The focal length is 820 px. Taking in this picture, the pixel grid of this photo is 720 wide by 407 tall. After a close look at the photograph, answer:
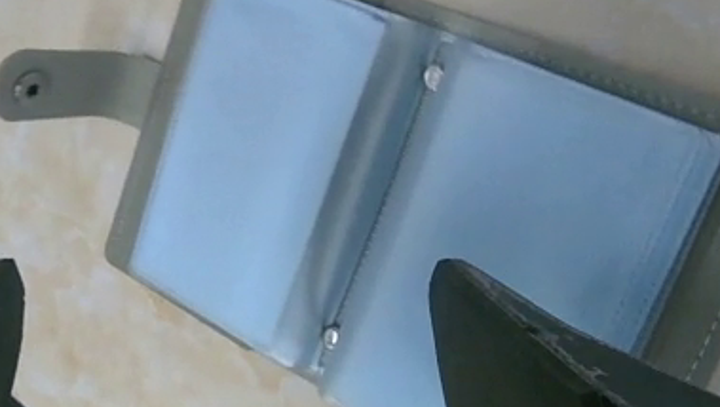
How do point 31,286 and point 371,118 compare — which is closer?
point 371,118

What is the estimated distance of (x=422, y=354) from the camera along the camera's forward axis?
0.649ft

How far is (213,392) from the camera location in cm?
24.2

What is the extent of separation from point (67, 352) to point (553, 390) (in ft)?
0.684

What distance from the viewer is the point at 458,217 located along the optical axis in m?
0.191

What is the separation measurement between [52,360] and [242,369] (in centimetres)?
7.7

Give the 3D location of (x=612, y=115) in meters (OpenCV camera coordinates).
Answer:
(0.050, -0.018, 0.173)

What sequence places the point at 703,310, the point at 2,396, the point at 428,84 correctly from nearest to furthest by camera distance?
the point at 2,396
the point at 703,310
the point at 428,84

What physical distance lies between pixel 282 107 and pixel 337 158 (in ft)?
0.067

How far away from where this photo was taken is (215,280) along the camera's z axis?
0.225 m

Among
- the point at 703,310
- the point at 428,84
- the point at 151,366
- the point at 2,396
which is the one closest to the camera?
the point at 2,396

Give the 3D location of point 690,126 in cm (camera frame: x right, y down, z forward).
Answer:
(6.2, -1.5, 16.5)

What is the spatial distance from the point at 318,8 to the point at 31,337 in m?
0.155

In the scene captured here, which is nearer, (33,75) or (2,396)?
(2,396)

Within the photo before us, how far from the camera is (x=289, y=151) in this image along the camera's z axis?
0.211 metres

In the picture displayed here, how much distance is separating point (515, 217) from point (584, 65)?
3.9 centimetres

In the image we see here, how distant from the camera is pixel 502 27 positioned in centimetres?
19.8

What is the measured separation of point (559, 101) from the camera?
0.586ft

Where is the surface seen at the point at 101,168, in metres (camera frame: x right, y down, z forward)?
(-0.082, -0.011, 0.252)

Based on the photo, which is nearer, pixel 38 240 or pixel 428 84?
pixel 428 84

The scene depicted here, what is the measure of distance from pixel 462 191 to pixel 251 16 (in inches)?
2.83

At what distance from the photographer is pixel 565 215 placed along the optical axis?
7.02 inches

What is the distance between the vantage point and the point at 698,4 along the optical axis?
18.1 cm
